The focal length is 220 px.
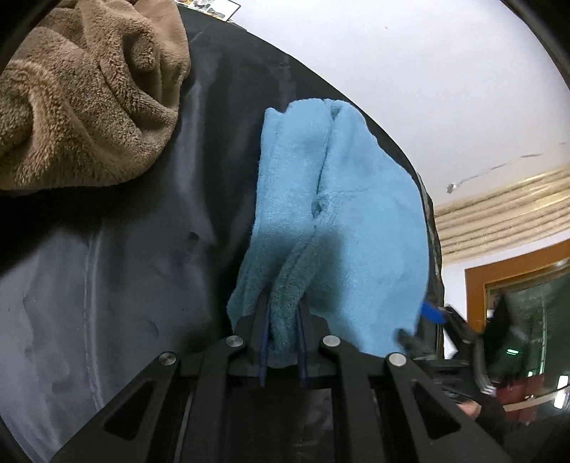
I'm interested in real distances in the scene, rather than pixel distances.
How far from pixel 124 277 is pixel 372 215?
0.196m

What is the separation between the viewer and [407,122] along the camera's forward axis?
2.460 feet

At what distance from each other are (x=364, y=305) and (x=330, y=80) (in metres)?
0.903

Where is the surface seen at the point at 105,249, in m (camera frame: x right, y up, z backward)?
(-0.100, -0.005, -0.095)

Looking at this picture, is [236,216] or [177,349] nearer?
[177,349]

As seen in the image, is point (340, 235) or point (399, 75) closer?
point (340, 235)

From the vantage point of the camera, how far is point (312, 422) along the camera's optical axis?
149mm

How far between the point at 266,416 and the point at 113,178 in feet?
0.626

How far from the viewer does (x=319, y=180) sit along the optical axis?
0.162 m

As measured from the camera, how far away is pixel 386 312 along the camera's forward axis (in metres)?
0.173

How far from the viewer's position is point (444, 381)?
0.133 metres

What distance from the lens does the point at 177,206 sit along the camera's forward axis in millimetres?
128

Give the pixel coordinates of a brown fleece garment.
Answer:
[89,100]

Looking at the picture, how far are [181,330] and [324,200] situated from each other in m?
0.128

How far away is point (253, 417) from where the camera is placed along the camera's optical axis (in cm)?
12.0

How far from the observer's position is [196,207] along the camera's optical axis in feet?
0.448

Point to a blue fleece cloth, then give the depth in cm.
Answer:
(342, 214), 15.8 cm

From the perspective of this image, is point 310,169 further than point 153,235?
Yes

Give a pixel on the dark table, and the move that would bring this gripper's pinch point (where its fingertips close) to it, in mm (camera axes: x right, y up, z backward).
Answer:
(125, 267), offset (-89, 19, 30)

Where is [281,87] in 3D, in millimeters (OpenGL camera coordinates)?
(0, 204, -239)
